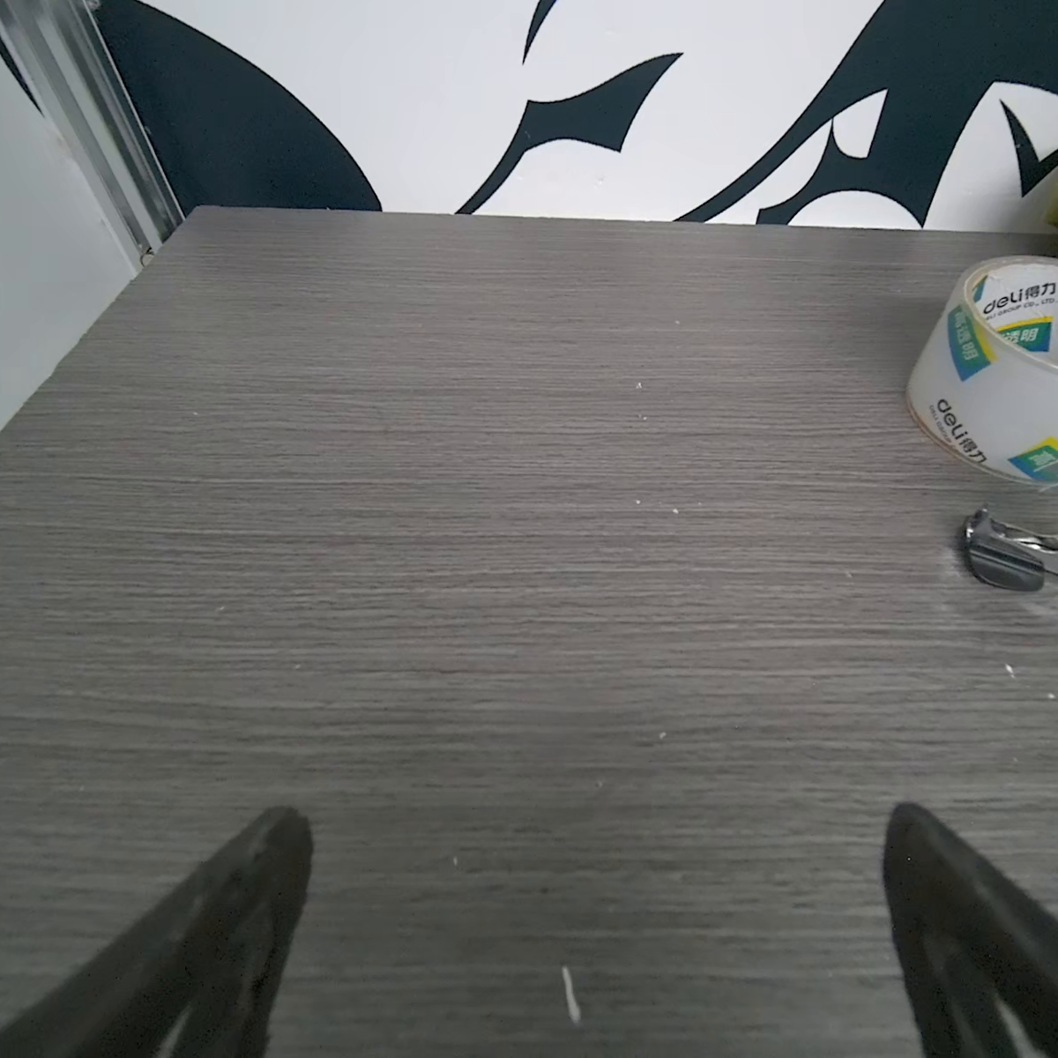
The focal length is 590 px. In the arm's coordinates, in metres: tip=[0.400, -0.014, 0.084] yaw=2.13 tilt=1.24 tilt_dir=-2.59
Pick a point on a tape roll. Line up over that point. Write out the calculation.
Tape roll: pixel (998, 394)
Going straight down, the gripper lands at: (574, 945)
Error right in the picture ≈ 0.167 m
Error up in the picture ≈ 0.161 m
Picture right, in the arm's axes = (cos(yaw), sin(yaw)) = (cos(2.13), sin(2.13)) = (-0.531, 0.848)
Picture up, in the arm's axes = (-sin(yaw), cos(yaw)) = (-0.848, -0.531)
Move = error right × picture right + error up × picture up = 0.167 × (-0.531, 0.848) + 0.161 × (-0.848, -0.531) = (-0.225, 0.056) m
New position = tip + move = (0.400, -0.014) + (-0.225, 0.056) = (0.175, 0.042) m
Distance to move = √((-0.225)² + 0.056²) = 0.232 m
Lined up before moving (within 0.02 m)? 0.232 ≥ 0.02, so no
